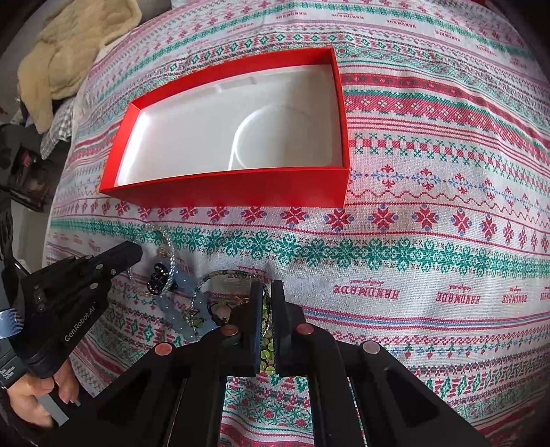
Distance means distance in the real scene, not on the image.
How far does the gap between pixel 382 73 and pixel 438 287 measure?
0.628 feet

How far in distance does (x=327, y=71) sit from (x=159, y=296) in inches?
8.99

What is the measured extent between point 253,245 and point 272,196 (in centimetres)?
3.5

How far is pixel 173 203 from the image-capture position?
0.167 m

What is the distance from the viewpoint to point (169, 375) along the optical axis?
1.83 inches

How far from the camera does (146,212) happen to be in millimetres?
193

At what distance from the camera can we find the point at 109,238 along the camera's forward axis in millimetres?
188

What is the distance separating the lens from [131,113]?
15.9 cm

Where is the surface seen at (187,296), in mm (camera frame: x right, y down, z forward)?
(-71, 59, 158)

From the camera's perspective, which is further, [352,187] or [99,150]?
[99,150]

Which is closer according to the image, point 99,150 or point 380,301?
point 380,301

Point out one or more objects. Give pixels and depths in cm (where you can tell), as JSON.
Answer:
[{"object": "beige blanket", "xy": [65, 47]}, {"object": "white liner", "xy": [204, 134], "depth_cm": 13.8}, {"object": "green beaded jewelry", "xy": [265, 353]}]

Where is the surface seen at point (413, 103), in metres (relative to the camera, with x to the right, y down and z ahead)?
(0.124, -0.109, 0.139)

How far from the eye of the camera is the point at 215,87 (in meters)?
0.144

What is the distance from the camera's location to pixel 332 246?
0.441ft

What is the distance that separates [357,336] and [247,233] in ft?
0.344

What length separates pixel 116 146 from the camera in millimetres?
149

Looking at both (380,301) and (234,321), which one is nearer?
(234,321)
